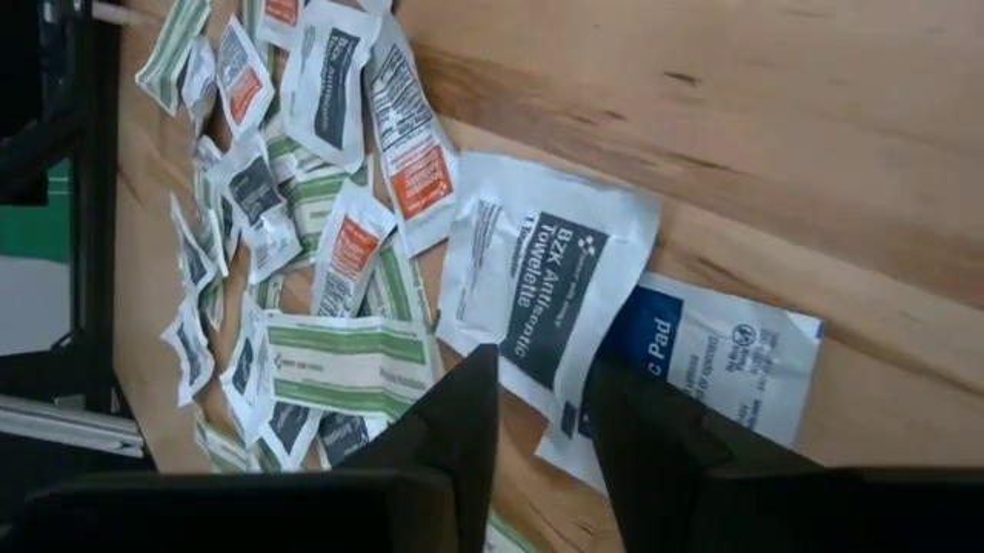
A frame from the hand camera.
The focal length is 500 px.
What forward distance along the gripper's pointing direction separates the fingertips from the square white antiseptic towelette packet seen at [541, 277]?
0.014 meters.
